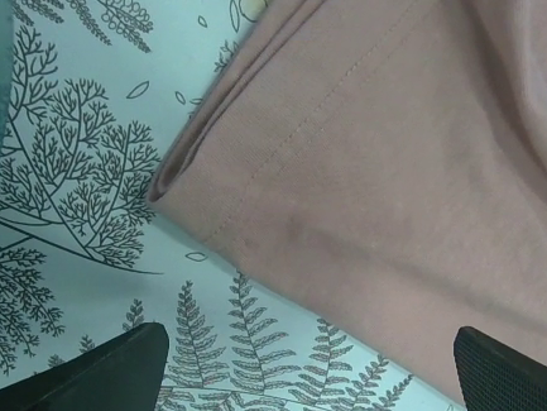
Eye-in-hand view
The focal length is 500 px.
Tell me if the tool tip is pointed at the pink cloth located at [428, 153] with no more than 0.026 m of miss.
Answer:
no
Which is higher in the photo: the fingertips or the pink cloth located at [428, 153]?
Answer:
In the photo, the pink cloth located at [428, 153] appears higher than the fingertips.
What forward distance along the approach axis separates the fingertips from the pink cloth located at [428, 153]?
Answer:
The pink cloth located at [428, 153] is 6.8 cm ahead.
